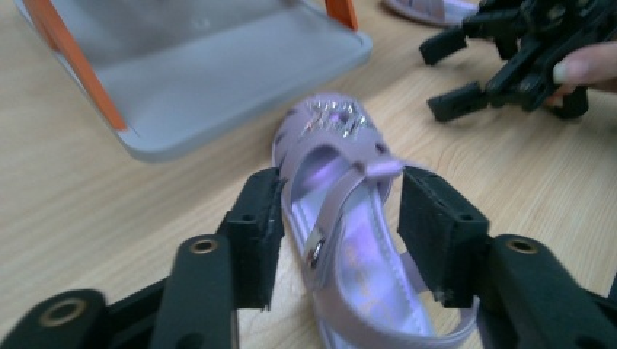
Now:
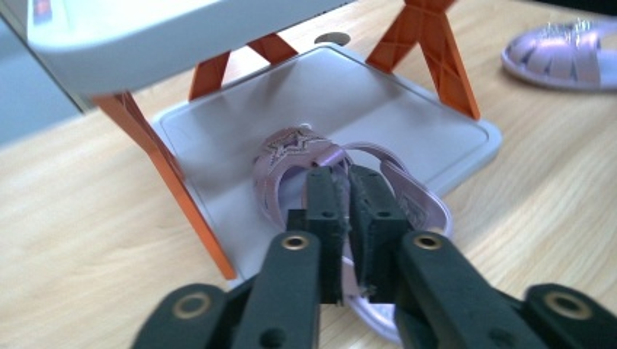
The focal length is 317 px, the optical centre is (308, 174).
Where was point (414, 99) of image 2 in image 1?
[304, 11]
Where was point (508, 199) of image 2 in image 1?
[372, 89]
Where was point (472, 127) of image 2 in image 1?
[350, 36]
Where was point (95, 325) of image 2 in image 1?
out of view
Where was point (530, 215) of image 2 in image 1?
[386, 99]
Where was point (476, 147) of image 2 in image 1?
[352, 50]
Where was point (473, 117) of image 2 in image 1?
[353, 28]
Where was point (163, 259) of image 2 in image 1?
[37, 122]
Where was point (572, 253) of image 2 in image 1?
[411, 122]
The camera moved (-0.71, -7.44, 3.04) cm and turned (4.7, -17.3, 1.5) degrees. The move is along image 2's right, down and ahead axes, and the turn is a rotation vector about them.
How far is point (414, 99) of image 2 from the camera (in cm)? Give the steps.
In image 1: (304, 11)
Lens distortion: small
With the camera's turn undone = (304, 11) rotated by (-4.7, 17.3, -1.5) degrees = (397, 36)
Parallax in y = 36 − 99 = -63 px
Pixels from centre = 36 − 174 = -138 px
Depth = (focal length × move down − pixels from centre × move ahead) / parallax = (317 × (-7.44) − (-138) × 3.04) / (-63) = (-2358.48 − (-419.52)) / (-63) = -1938.96 / (-63) = 30.8 cm
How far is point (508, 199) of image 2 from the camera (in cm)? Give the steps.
In image 1: (372, 89)
Lens distortion: small
With the camera's turn undone = (372, 89) rotated by (-4.7, 17.3, -1.5) degrees = (477, 105)
Parallax in y = 105 − 199 = -94 px
Pixels from centre = 105 − 174 = -69 px
Depth = (focal length × move down − pixels from centre × move ahead) / parallax = (317 × (-7.44) − (-69) × 3.04) / (-94) = (-2358.48 − (-209.76)) / (-94) = -2148.72 / (-94) = 22.9 cm
